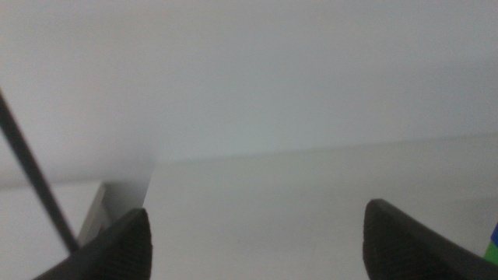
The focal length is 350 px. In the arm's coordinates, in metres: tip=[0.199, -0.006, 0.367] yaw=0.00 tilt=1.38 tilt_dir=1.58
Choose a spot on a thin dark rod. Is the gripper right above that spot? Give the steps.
Thin dark rod: pixel (35, 183)
Spot straight below the gripper: below the image
Offset right in the image ≈ -0.256 m
Offset up in the image ≈ 0.228 m
Image right, in the arm's axes = (cos(yaw), sin(yaw)) = (cos(0.00), sin(0.00)) = (1.000, 0.000)
Image up, in the arm's axes = (-sin(yaw), cos(yaw)) = (0.000, 1.000)
Move = offset right × image right + offset up × image up = -0.256 × (1.000, 0.000) + 0.228 × (0.000, 1.000) = (-0.256, 0.228) m
Goal = tip + move = (0.199, -0.006) + (-0.256, 0.228) = (-0.057, 0.222) m
Distance to move = √((-0.256)² + 0.228²) = 0.343 m
Lined up (within 0.02 m)? 0.343 ≥ 0.02, so no
